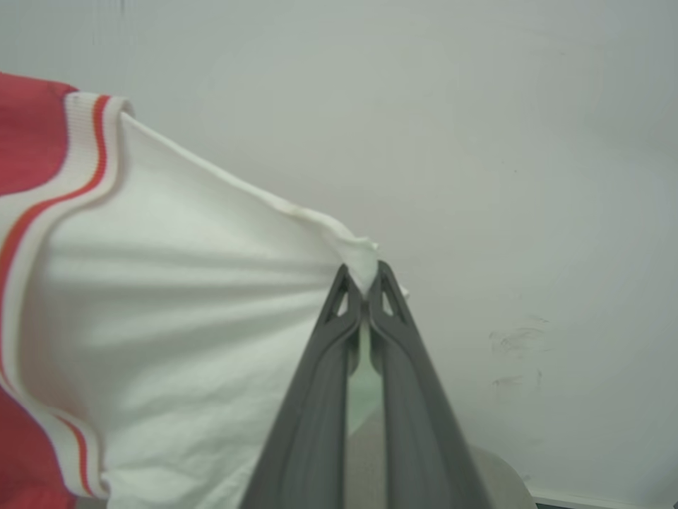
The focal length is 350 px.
In the depth comparison of the spot at pixel (313, 90) and the spot at pixel (643, 461), the closer one is the spot at pixel (313, 90).
Measured from the camera, the spot at pixel (521, 458) is 0.673 m away.
The camera is separated from the spot at pixel (406, 179) by 0.472 m.
Relative to the camera, the spot at pixel (429, 108) sits at a depth of 0.430 m.
The spot at pixel (514, 206) lies at roughly 0.466 m from the camera.
